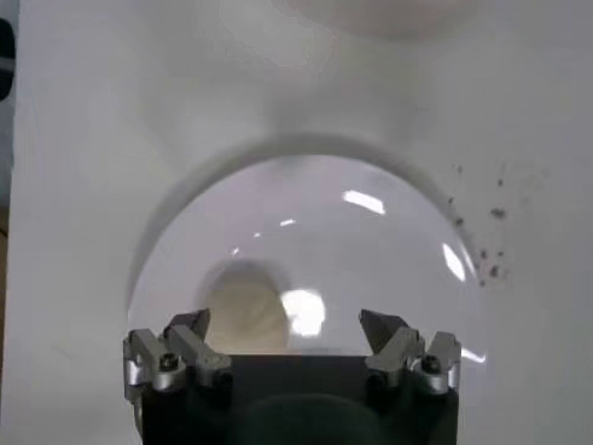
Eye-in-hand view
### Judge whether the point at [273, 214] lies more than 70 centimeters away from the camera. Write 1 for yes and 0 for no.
0

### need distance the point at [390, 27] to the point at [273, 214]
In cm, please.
20.6

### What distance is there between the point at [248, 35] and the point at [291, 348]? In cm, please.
28.3

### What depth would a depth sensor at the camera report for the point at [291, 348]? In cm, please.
35.7

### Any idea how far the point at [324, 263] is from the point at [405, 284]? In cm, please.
7.8

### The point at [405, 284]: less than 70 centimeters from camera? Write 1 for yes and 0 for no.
1

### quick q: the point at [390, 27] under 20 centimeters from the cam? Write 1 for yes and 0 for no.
0

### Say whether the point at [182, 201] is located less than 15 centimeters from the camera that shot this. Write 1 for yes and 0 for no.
0

